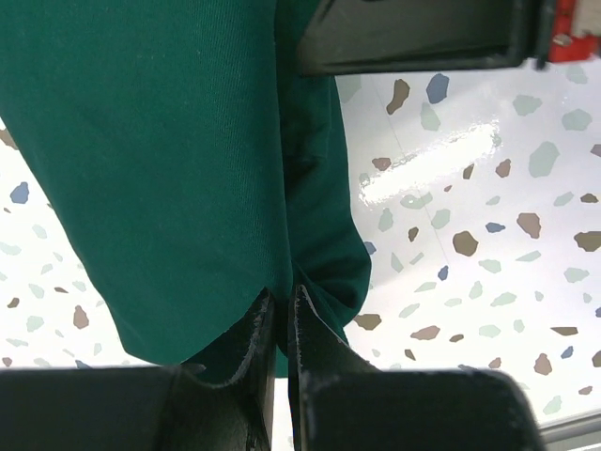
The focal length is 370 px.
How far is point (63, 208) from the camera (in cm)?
21.0
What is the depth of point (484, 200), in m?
0.23
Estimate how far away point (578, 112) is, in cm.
20.2
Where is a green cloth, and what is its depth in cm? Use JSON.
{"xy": [124, 155], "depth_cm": 17.4}
